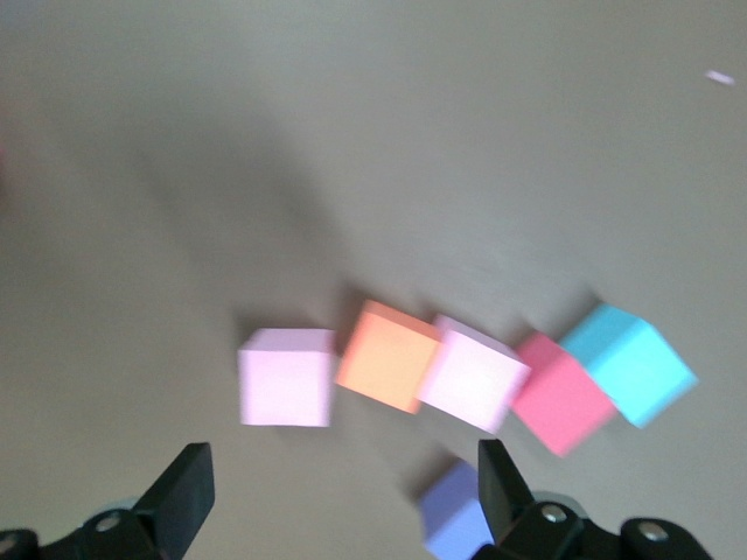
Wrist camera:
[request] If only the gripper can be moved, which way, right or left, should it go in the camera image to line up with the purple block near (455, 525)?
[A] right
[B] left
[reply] A
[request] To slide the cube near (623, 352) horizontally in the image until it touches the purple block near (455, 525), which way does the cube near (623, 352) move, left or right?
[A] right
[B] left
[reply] B
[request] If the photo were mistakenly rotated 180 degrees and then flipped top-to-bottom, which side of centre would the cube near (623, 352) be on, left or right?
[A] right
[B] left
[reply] B
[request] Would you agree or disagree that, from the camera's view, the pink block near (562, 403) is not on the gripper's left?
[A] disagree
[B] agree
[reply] B
